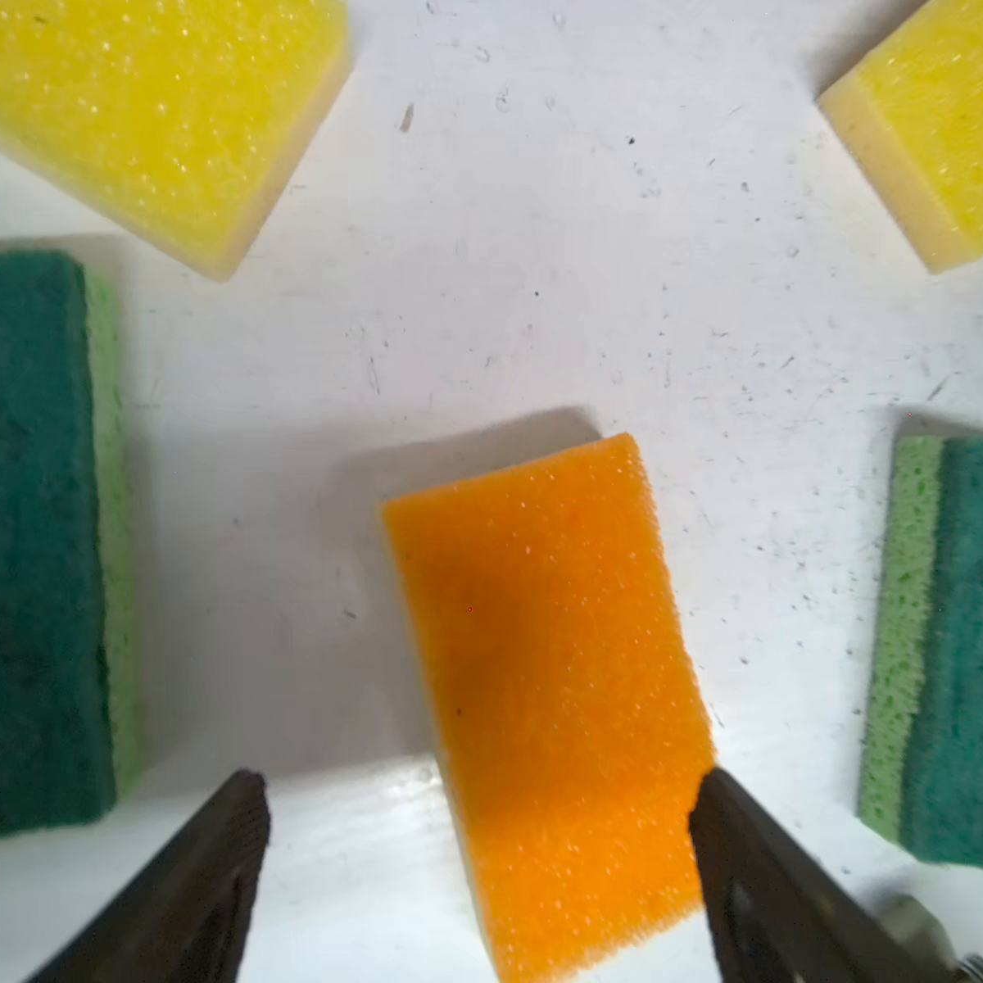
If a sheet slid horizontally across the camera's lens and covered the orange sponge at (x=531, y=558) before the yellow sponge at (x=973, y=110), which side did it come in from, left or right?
Left
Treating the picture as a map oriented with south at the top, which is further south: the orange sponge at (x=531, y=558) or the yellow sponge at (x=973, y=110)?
The yellow sponge
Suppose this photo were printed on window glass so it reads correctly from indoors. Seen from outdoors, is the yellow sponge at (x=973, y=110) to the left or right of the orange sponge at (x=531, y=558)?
Left
